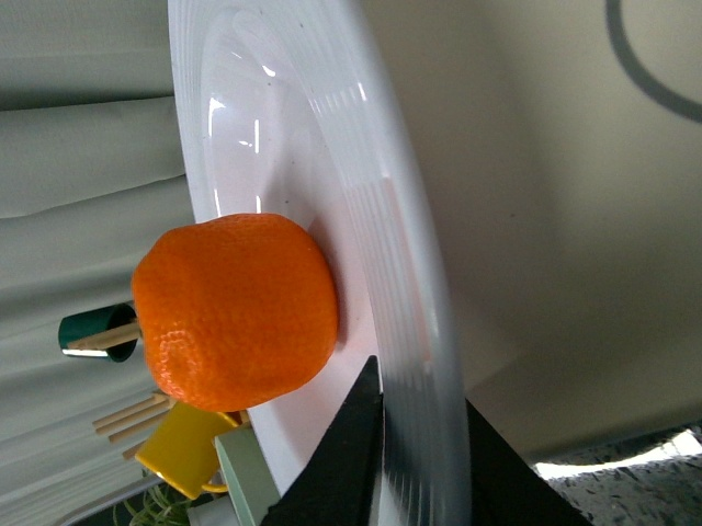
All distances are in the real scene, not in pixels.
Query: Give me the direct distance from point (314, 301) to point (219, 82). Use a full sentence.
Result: The real-world distance between point (314, 301) and point (219, 82) is approximately 102 millimetres.
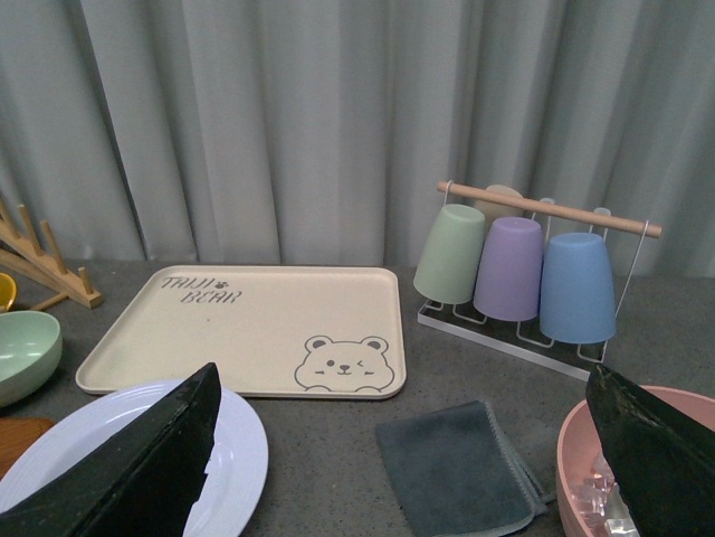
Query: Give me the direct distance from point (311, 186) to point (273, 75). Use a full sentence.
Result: The real-world distance between point (311, 186) and point (273, 75) is approximately 166 millimetres.
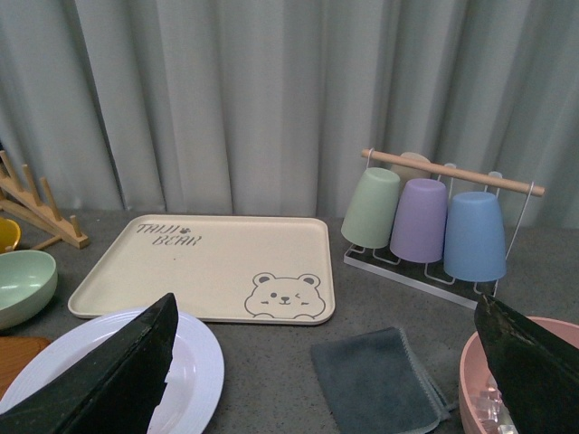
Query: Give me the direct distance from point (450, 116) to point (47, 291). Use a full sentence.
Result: The real-world distance between point (450, 116) and point (47, 291) is approximately 741 millimetres.
